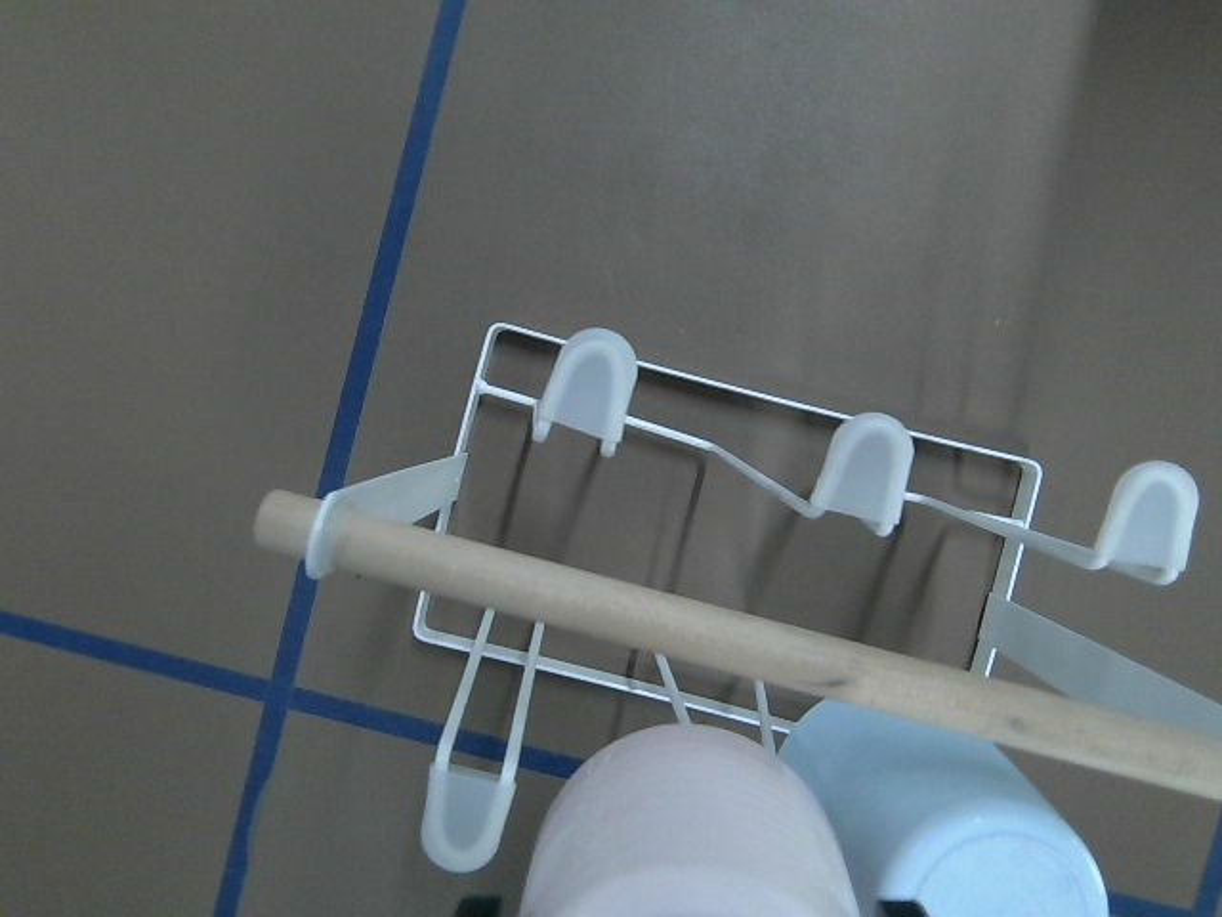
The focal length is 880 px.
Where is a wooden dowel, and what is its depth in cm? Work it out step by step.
Location: (516, 583)
Edges: (773, 683), (789, 624)
Span in the image = √((789 - 773)² + (683 - 624)²) = 61 px
Real span ≈ 1.3 cm
Distance = focal length × real span / span in the image = 880 × 1.3 / 61 = 18.8 cm
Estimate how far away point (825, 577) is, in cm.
36.3
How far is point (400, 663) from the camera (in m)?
0.370
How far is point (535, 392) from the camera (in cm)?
36.1
